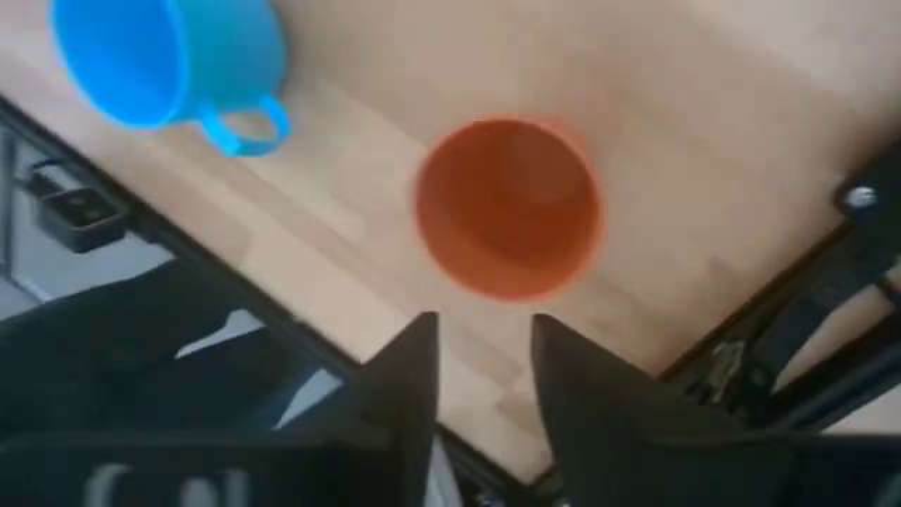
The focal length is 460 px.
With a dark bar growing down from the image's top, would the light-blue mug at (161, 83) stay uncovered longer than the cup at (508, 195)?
no
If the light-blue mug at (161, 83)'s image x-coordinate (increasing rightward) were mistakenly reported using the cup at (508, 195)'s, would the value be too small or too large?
too large
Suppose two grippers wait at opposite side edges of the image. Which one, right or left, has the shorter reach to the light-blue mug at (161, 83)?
left
